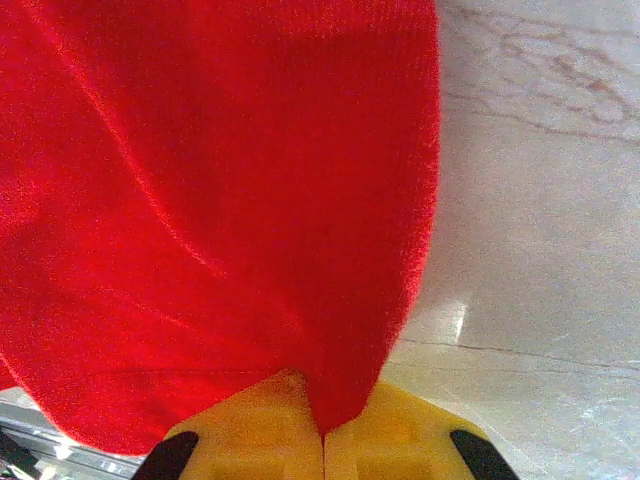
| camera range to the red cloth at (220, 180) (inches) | 2.6 |
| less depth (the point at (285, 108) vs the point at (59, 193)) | point at (285, 108) |
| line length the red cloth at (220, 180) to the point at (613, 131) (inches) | 2.2 |
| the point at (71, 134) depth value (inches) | 2.9 |
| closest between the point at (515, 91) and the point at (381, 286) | point at (515, 91) |
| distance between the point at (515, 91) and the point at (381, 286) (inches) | 1.4 |
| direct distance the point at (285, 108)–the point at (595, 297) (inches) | 2.2 |
